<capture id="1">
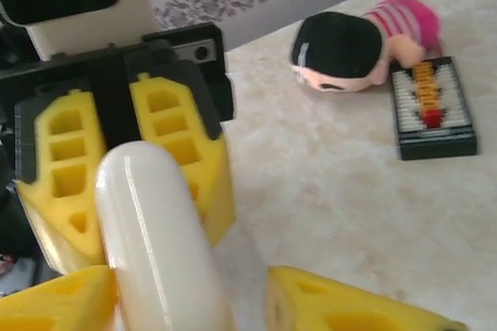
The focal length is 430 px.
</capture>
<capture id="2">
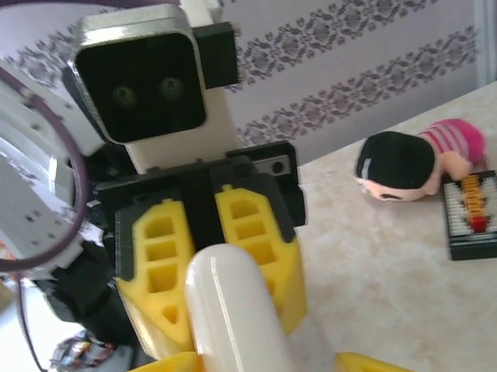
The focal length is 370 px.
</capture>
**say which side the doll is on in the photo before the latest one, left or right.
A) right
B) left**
A)

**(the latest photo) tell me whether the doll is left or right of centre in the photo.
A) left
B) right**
B)

